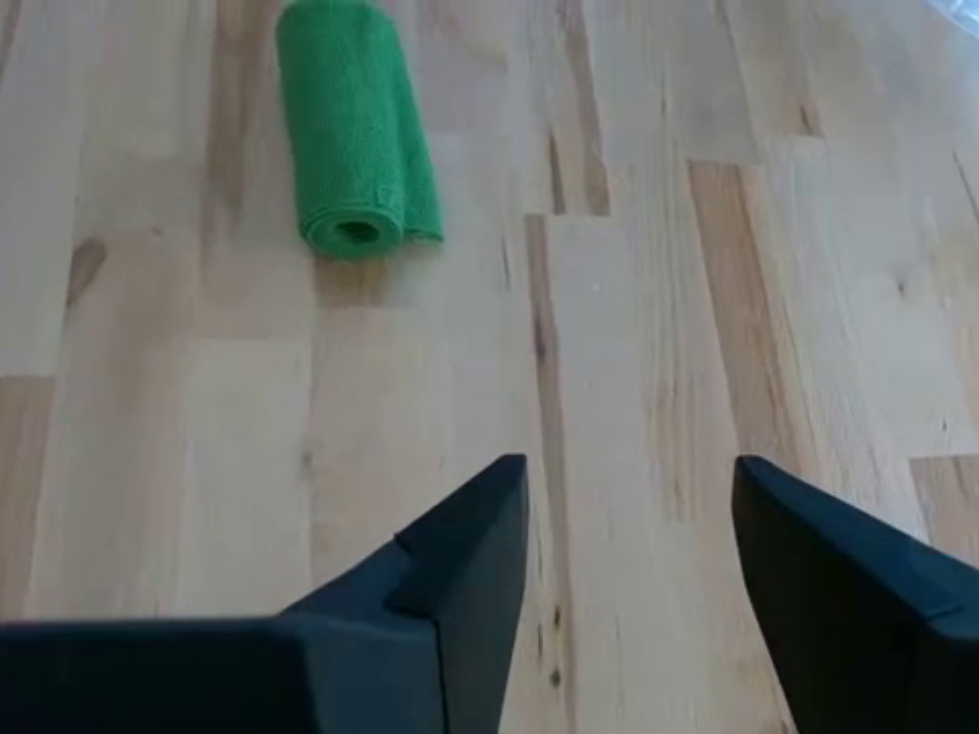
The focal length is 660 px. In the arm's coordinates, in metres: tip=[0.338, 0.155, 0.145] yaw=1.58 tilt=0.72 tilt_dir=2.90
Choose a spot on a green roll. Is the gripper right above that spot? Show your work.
Green roll: pixel (364, 172)
Going straight down, the gripper lands at: (515, 547)
Offset right in the image ≈ -0.066 m
Offset up in the image ≈ 0.135 m
Image right, in the arm's axes = (cos(yaw), sin(yaw)) = (cos(1.58), sin(1.58)) = (-0.009, 1.000)
Image up, in the arm's axes = (-sin(yaw), cos(yaw)) = (-1.000, -0.009)
Move = offset right · image right + offset up · image up = -0.066 · (-0.009, 1.000) + 0.135 · (-1.000, -0.009) = (-0.134, -0.067) m
Target = tip + move = (0.338, 0.155) + (-0.134, -0.067) = (0.204, 0.088) m
Length of the move = √((-0.134)² + (-0.067)²) = 0.150 m
Lined up (within 0.02 m)? 0.150 ≥ 0.02, so no
